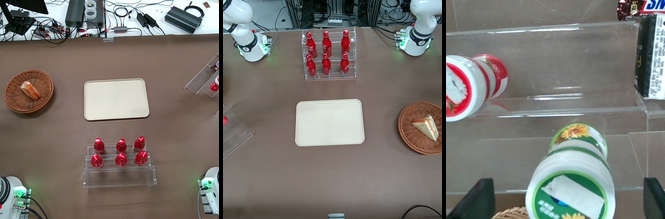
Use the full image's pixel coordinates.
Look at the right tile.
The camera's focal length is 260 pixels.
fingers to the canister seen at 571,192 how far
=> The straight-line distance between the gripper tips and the canister seen at 571,192 is 8 mm.
